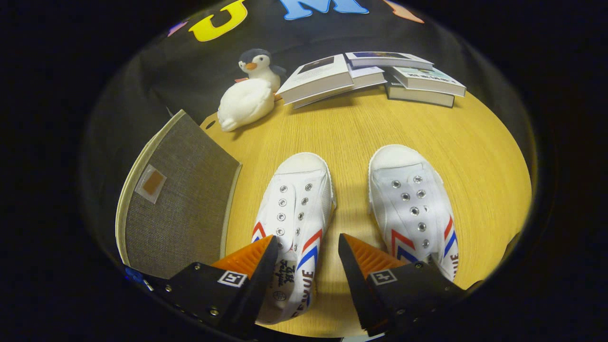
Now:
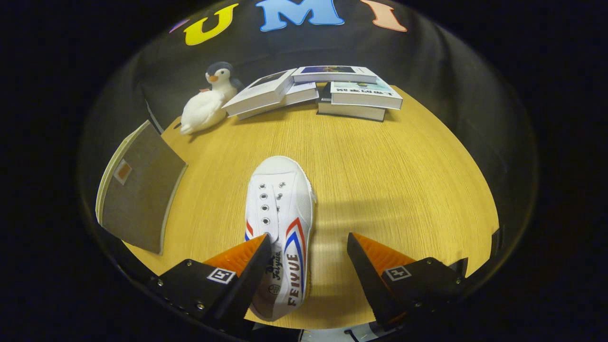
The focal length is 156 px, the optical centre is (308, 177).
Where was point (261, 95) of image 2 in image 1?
[329, 76]
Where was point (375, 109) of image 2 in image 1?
[443, 95]
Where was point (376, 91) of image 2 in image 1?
[441, 78]
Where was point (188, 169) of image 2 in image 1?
[244, 170]
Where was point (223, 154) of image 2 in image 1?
[293, 147]
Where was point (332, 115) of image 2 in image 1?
[404, 100]
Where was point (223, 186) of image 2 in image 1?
hidden
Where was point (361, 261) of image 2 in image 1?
on the gripper
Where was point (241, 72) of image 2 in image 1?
[274, 62]
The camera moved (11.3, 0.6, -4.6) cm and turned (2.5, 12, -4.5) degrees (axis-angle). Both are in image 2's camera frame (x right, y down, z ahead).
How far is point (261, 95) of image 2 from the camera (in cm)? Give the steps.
In image 1: (329, 76)
Lens distortion: too large to triangulate
Depth by eye ≈ 29.9 cm
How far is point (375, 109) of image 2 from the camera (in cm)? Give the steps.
In image 1: (443, 95)
Lens distortion: too large to triangulate
Depth by eye ≈ 31.4 cm
